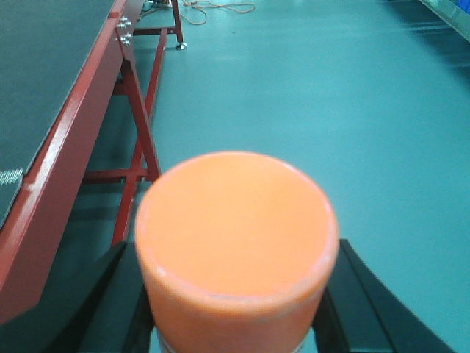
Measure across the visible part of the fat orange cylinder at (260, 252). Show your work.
Physical size ~ 4.8 cm
Endpoints: (136, 252), (338, 252)
Size in the image = 338 - 136 = 202 px
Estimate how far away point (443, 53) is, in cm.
223.7
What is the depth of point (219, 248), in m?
0.090
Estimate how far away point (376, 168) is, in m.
1.584
